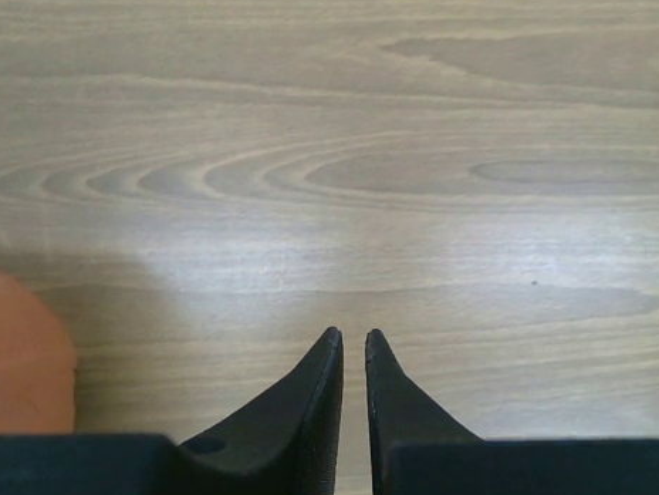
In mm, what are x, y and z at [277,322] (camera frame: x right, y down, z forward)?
(-29, 42, 313)

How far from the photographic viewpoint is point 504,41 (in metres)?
0.331

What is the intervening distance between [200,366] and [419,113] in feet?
0.624

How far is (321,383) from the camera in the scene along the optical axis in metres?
0.106

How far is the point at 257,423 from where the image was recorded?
0.085 metres

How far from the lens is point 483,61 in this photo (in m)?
0.330

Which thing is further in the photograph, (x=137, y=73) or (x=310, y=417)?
(x=137, y=73)

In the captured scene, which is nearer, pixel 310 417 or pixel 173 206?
pixel 310 417

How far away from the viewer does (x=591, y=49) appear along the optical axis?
0.332 meters

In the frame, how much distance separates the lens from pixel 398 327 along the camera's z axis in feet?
1.033

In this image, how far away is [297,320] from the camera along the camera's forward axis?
0.314 metres

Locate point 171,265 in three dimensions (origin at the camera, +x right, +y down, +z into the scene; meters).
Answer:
(-0.087, 0.010, 0.315)

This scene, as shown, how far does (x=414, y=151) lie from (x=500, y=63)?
77 millimetres

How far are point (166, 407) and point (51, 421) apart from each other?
0.065 metres

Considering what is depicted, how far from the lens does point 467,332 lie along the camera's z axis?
1.035ft

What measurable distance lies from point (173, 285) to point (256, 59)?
5.36 inches

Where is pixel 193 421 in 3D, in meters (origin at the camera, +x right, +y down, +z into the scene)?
(-0.074, 0.096, 0.308)

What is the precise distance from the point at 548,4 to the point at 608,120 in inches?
3.12

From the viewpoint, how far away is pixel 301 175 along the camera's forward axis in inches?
12.63

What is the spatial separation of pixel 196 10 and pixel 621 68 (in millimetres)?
256

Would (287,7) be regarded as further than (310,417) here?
Yes
